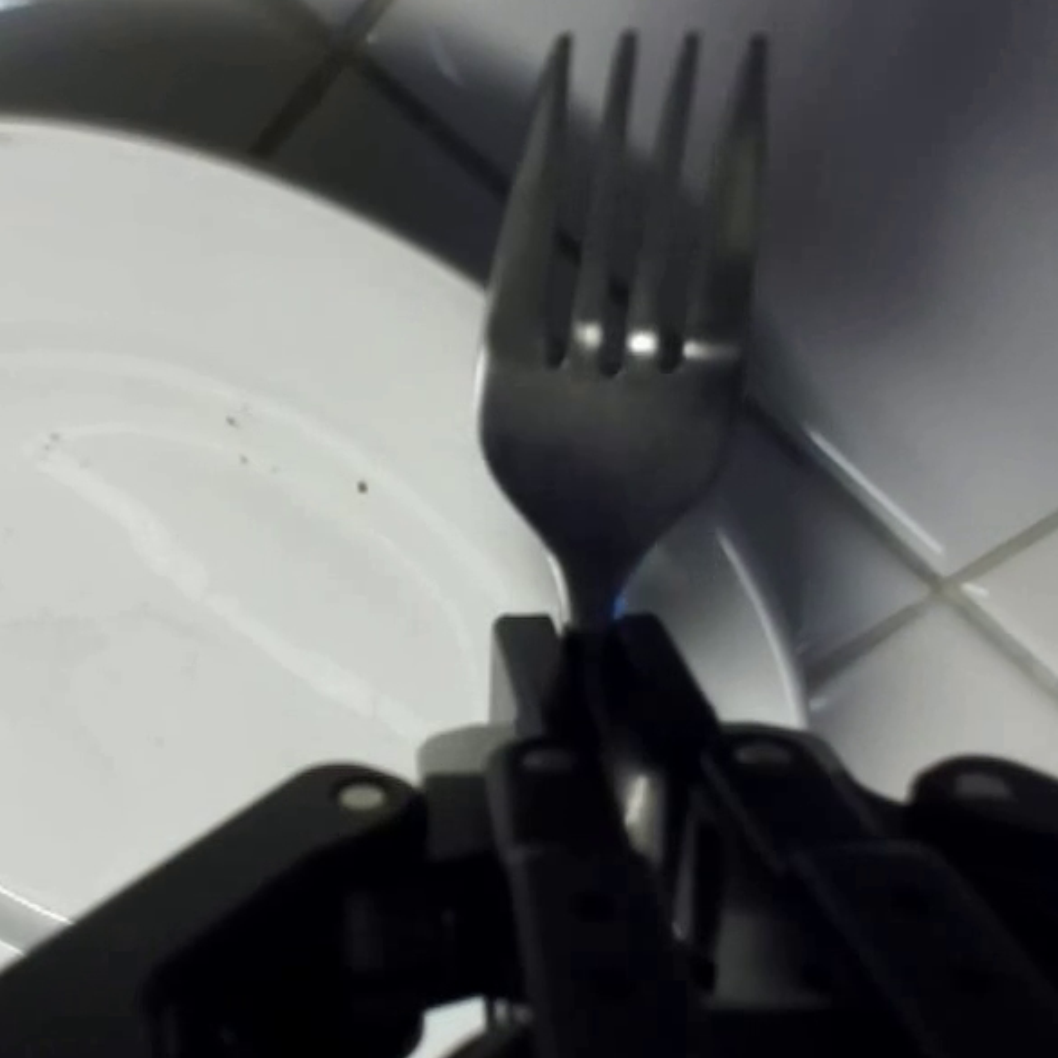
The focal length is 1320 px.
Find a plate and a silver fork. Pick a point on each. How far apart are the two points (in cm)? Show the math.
Plate: pixel (15, 544), depth ≈ 20.4 cm
Silver fork: pixel (607, 381), depth ≈ 14.3 cm
Offset in the image plane ≈ 8.1 cm
Depth offset = 20.4 - 14.3 = 6.1 cm
Total distance = sqrt(offset in the image plane^2 + depth offset^2) = sqrt(8.1^2 + 6.1^2) = 10.1 cm
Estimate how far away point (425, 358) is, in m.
0.158
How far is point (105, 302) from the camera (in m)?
0.164
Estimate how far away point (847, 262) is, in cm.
16.3
